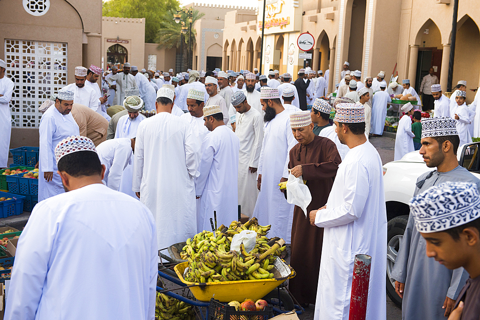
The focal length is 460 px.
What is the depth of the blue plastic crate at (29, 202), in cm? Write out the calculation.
Edges: (29, 194), (29, 211)
Actual span ≈ 27.4 cm
Span in pixels = 211 − 194 = 17 px
Distance from the camera = focal length × actual span ÷ span in pixels = 460 × 27.4 ÷ 17 = 741.4 cm
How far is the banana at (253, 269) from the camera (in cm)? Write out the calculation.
Edges: (245, 272), (259, 264)
Actual span ≈ 13.4 cm
Span in pixels = √((259 − 245)² + (272 − 264)²) = 16 px
Distance from the camera = focal length × actual span ÷ span in pixels = 460 × 13.4 ÷ 16 = 385.2 cm
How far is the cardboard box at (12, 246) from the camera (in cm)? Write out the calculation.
Edges: (14, 238), (11, 256)
Actual span ≈ 18.0 cm
Span in pixels = √((14 − 11)² + (256 − 238)²) = 18 px
Distance from the camera = focal length × actual span ÷ span in pixels = 460 × 18.0 ÷ 18 = 460.0 cm
